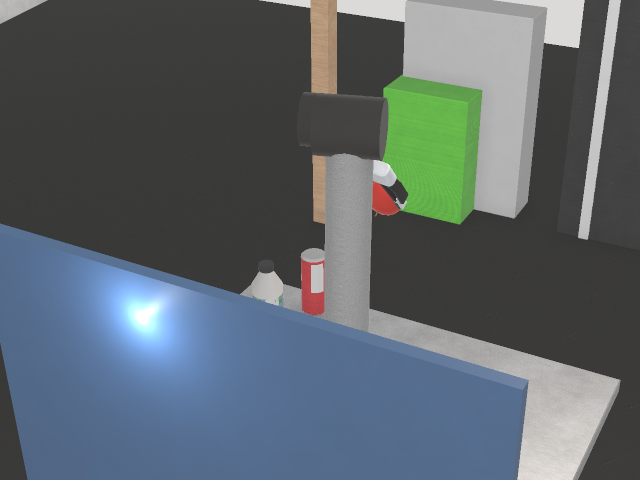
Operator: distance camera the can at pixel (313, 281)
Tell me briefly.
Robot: Around 2.03 m.
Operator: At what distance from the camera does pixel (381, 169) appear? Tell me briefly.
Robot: 1.69 m.
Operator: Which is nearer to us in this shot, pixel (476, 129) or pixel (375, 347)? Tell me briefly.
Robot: That's pixel (375, 347).
